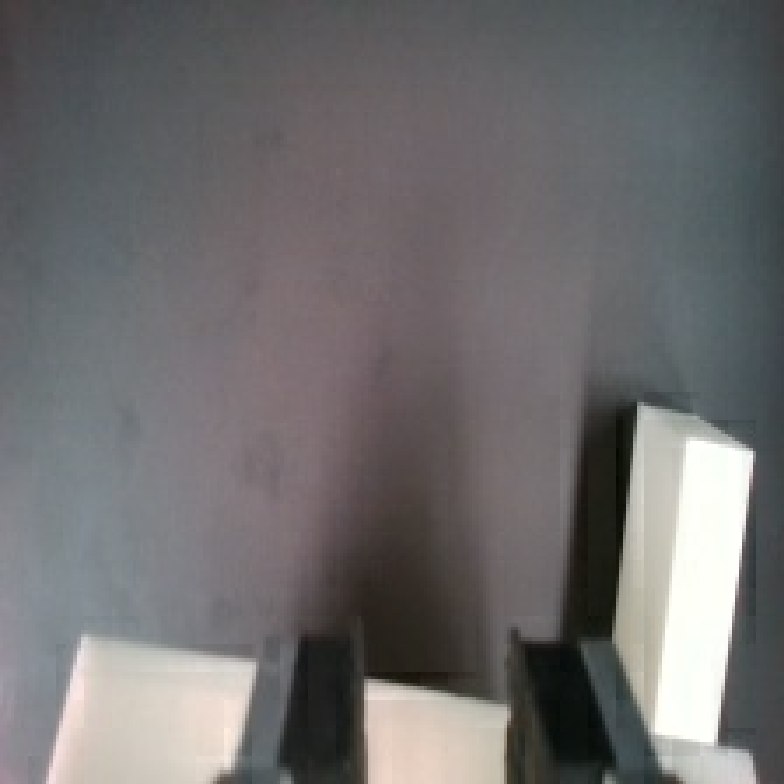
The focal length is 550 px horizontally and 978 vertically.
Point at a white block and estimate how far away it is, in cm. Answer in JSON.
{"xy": [691, 484], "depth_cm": 15.9}
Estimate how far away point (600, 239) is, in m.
0.181
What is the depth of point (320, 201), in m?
0.176
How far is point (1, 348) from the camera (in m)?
0.176
